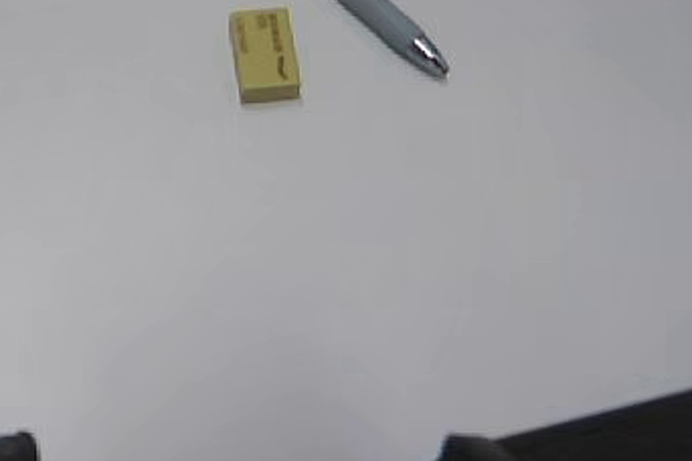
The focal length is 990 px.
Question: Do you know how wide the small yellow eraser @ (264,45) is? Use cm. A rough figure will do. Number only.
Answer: 2

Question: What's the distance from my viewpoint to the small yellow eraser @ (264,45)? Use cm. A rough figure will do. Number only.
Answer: 35

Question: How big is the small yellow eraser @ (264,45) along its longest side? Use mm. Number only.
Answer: 35

